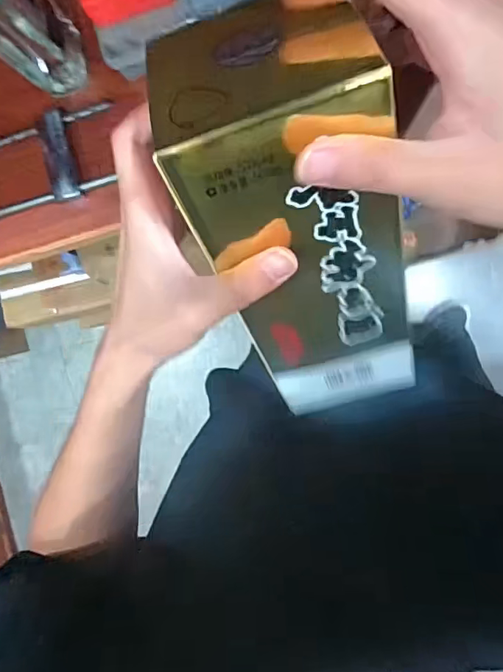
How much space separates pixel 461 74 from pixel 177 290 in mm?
153

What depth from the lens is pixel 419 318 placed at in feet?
1.25

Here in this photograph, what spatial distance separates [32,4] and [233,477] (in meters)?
0.44

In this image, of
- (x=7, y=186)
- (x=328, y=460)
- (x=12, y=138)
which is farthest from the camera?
(x=7, y=186)

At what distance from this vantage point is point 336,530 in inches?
15.02

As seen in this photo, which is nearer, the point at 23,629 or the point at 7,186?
the point at 23,629

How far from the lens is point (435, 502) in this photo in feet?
1.21

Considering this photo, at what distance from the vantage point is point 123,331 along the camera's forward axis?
284mm

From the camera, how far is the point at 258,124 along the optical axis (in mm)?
184

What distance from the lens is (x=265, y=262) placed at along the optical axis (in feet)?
0.75

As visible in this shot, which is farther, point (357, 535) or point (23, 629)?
point (357, 535)

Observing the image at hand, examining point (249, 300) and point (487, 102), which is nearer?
point (487, 102)

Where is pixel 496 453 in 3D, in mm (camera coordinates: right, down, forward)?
(165, 79, 354)

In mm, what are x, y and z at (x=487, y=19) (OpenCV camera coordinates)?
(79, -107, 171)

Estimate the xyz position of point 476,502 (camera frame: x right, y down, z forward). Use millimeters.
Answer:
(153, 113, 356)

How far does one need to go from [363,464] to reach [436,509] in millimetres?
57

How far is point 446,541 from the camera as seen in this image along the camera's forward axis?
36.0cm

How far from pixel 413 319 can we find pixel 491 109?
21.4 centimetres

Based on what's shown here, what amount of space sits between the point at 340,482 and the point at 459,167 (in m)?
0.26

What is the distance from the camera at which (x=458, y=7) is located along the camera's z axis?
0.557ft

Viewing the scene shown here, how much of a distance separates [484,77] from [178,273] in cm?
15.4

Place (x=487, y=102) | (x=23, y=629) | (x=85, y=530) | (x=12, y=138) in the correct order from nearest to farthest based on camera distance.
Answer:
(x=487, y=102)
(x=23, y=629)
(x=85, y=530)
(x=12, y=138)

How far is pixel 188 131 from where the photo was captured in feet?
0.60
